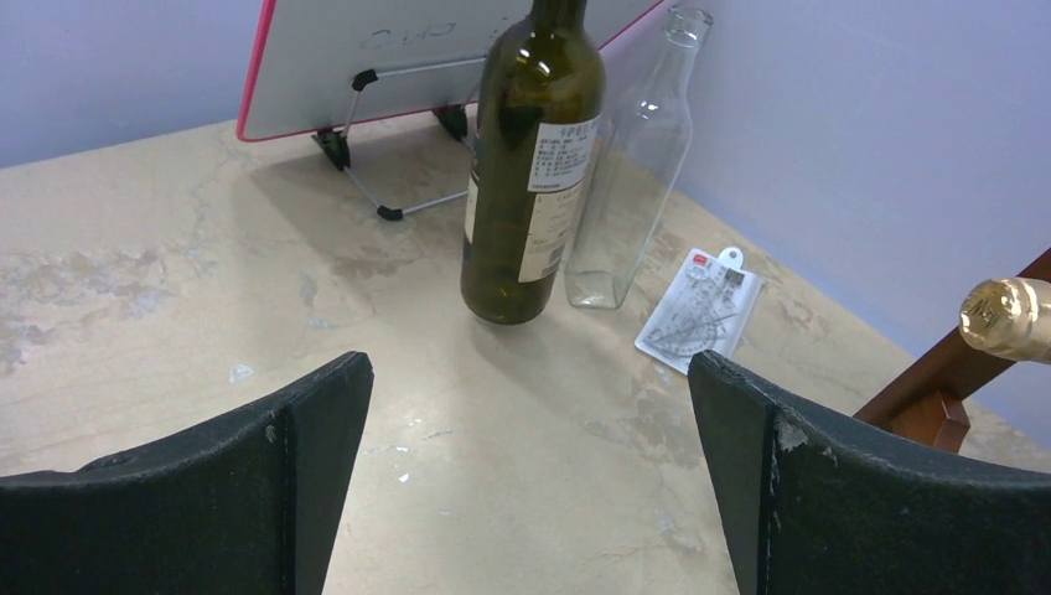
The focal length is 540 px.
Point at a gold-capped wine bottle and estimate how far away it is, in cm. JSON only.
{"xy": [545, 73], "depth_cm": 29.6}
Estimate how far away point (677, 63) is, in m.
0.349
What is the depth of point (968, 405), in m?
0.508
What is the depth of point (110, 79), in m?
0.543
